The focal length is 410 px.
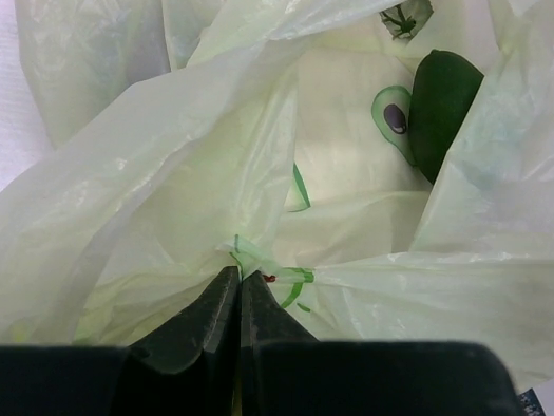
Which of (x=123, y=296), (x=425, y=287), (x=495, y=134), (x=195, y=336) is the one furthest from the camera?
(x=495, y=134)

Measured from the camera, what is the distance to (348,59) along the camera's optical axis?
11.51 inches

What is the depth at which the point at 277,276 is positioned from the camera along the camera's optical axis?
16.5 cm

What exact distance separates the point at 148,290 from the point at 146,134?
60mm

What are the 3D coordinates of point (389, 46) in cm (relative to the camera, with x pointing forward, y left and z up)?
(30.1, -8.0, 11.4)

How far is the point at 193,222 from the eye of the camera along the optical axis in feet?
0.528

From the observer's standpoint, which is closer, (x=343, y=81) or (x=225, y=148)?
(x=225, y=148)

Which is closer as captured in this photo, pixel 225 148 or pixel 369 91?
pixel 225 148

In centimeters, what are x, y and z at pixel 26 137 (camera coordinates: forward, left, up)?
(18.8, 11.7, 3.3)

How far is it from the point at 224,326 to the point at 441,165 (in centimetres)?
21.8

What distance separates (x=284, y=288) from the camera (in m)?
0.171

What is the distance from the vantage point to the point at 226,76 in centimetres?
16.8

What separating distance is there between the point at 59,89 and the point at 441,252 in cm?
22.0

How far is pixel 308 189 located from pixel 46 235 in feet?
0.507

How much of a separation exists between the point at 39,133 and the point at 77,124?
0.019 m

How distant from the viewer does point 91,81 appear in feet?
0.648

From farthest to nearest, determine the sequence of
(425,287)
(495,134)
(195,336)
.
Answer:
(495,134)
(425,287)
(195,336)

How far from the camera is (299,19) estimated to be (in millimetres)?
184

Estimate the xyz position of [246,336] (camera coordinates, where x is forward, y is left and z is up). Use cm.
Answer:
(8.6, 0.7, -2.7)

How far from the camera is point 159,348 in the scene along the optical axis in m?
0.075

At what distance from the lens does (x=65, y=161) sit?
15.8cm

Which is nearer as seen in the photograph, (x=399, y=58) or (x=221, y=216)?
(x=221, y=216)

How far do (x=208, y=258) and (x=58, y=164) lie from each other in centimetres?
7.0
